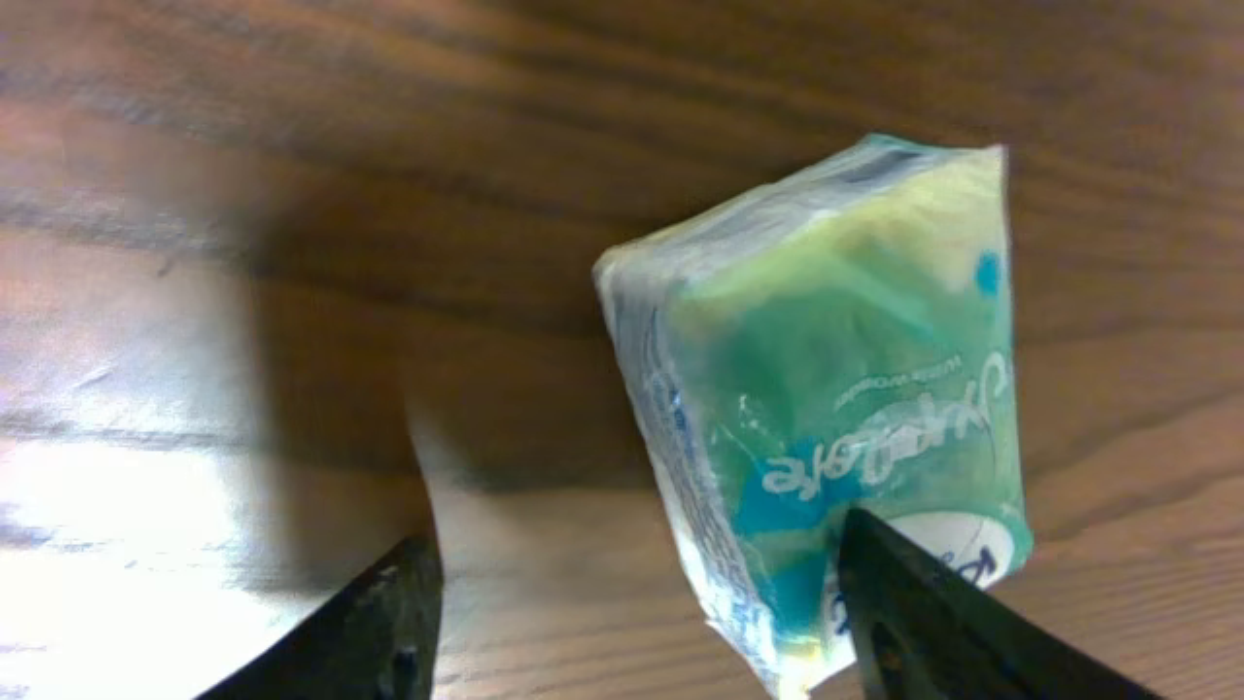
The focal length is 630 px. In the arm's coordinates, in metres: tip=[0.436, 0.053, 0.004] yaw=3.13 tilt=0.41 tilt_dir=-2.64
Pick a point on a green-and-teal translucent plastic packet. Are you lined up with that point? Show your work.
Green-and-teal translucent plastic packet: at (836, 391)
Spot straight below the gripper: (589, 538)
Error right in the image ≈ 0.021 m
Error up in the image ≈ 0.033 m
Image right, in the arm's axes = (cos(yaw), sin(yaw)) = (cos(3.13), sin(3.13)) = (-1.000, 0.012)
Image up, in the arm's axes = (-sin(yaw), cos(yaw)) = (-0.012, -1.000)
Move = error right × image right + error up × image up = 0.021 × (-1.000, 0.012) + 0.033 × (-0.012, -1.000) = (-0.021, -0.033) m
New position = tip + move = (0.436, 0.053) + (-0.021, -0.033) = (0.415, 0.020) m
Distance to move = √((-0.021)² + (-0.033)²) = 0.039 m
Lined up (within 0.02 m)? 0.039 ≥ 0.02, so no
